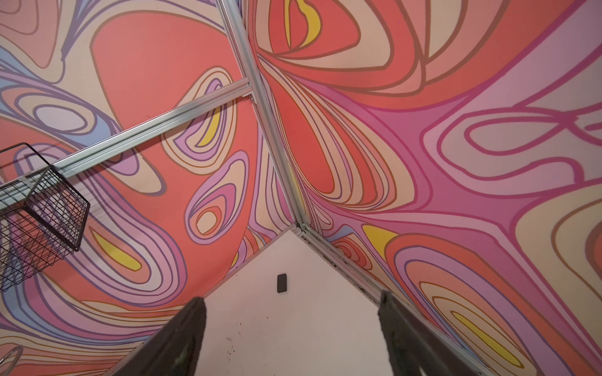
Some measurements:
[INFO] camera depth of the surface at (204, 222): 59.9 cm.
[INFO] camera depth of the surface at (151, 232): 53.3 cm.
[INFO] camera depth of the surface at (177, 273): 59.8 cm.
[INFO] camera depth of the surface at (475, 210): 24.6 cm.
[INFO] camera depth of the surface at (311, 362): 42.5 cm.
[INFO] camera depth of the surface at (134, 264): 53.3 cm.
